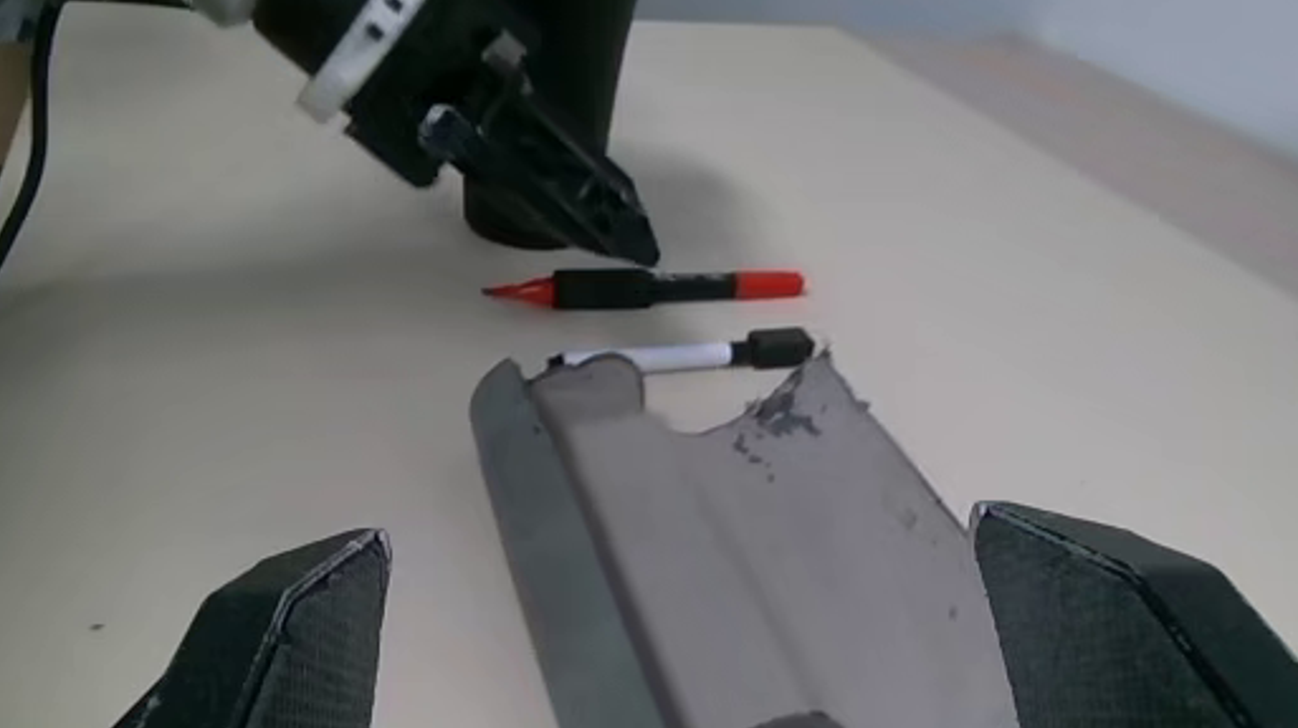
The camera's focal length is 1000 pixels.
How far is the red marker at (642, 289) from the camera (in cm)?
43.7
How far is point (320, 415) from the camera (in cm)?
33.0
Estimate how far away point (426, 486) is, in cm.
30.8
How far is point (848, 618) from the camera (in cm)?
27.3
